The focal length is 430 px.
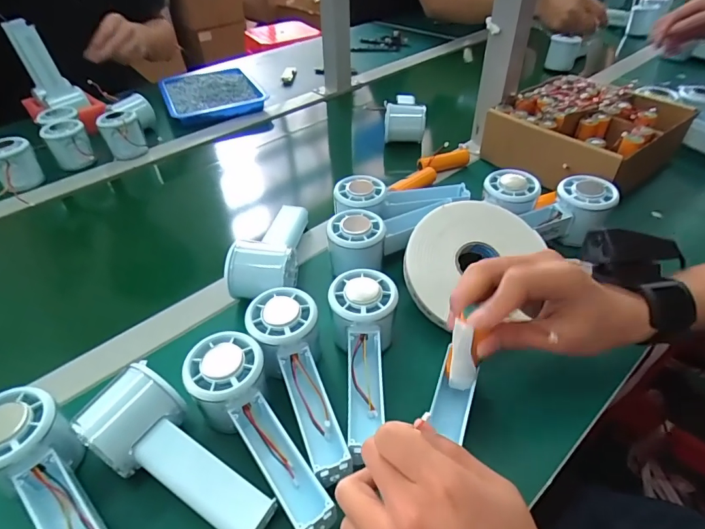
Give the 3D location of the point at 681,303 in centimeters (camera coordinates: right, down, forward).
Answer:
(23.9, 2.8, 31.6)

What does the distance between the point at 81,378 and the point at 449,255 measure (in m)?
0.347

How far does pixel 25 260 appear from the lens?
3.087 ft

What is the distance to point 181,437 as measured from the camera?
28.9 centimetres

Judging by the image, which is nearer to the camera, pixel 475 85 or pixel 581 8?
pixel 581 8

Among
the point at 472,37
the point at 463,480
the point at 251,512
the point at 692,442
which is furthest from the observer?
the point at 472,37

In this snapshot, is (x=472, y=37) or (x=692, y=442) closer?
(x=692, y=442)

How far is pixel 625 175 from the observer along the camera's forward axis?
54.4cm

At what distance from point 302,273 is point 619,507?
14.78 inches

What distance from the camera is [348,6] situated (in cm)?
77.4

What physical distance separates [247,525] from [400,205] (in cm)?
33.1

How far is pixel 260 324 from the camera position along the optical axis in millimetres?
338

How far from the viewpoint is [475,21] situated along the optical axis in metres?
1.146

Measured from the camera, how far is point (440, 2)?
1.035 m

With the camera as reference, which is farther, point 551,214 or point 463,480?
point 551,214

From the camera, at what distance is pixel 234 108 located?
0.741 m

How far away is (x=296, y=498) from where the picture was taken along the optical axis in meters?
0.278

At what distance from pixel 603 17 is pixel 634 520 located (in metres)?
1.039

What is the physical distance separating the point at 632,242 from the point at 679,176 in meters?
0.363

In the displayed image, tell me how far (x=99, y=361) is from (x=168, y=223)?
986 millimetres

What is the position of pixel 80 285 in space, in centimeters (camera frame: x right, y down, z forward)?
(-67.7, 5.2, 104.3)

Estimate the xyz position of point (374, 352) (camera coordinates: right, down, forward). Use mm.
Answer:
(18, 73, 354)

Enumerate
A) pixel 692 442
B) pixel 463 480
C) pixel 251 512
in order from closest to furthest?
pixel 463 480 < pixel 251 512 < pixel 692 442
